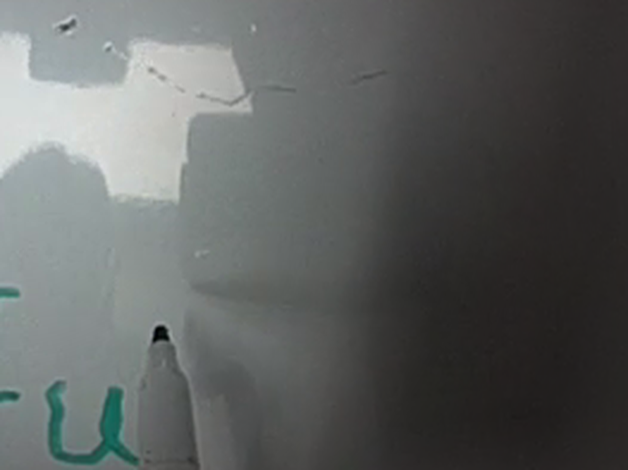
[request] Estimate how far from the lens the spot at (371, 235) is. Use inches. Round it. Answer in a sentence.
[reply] Its depth is about 6 inches.
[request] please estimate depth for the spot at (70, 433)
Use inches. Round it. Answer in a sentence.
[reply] It's roughly 7 inches from the lens.
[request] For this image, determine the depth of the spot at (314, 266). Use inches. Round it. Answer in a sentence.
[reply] The camera is 6 inches from the spot at (314, 266).
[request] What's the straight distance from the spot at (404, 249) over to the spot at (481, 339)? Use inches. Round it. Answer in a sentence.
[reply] The distance is about 1 inch.
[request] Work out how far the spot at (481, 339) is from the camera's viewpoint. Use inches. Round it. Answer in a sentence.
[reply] Its depth is about 6 inches.
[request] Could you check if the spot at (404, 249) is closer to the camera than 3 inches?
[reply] no
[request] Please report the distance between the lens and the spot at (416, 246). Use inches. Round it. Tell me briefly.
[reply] Roughly 6 inches from the viewpoint.
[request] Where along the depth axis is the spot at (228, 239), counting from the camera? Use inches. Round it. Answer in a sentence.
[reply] The camera is 6 inches from the spot at (228, 239).
